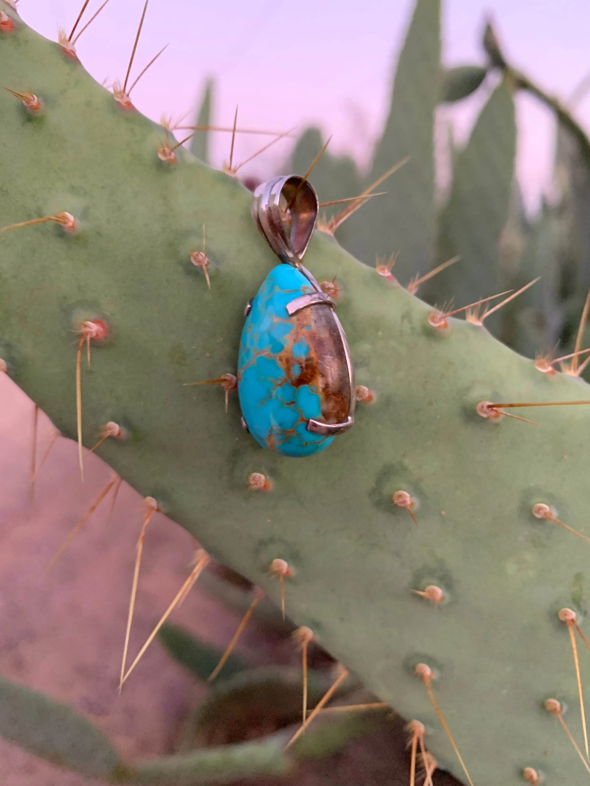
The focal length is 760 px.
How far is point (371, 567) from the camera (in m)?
0.127
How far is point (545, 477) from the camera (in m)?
0.126
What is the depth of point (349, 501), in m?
0.124
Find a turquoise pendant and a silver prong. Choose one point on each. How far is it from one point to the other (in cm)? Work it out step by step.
Turquoise pendant: pixel (294, 356), depth ≈ 10.7 cm
Silver prong: pixel (330, 427), depth ≈ 10.7 cm
Difference in the image plane ≈ 1.1 cm
Depth difference = 10.7 - 10.7 = 0.0 cm
Distance = √(difference in the image plane² + depth difference²) = √(1.1² + 0.0²) = 1.1 cm
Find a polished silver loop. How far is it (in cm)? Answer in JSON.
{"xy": [286, 222], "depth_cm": 11.6}
